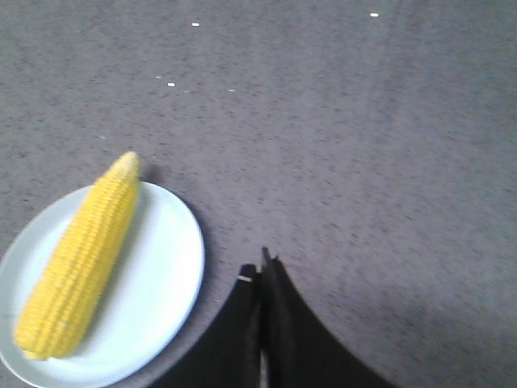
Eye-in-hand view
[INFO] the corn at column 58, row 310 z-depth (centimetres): 30.3
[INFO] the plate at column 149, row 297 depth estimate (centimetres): 34.3
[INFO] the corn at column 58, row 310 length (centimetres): 18.3
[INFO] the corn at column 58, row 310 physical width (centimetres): 4.7
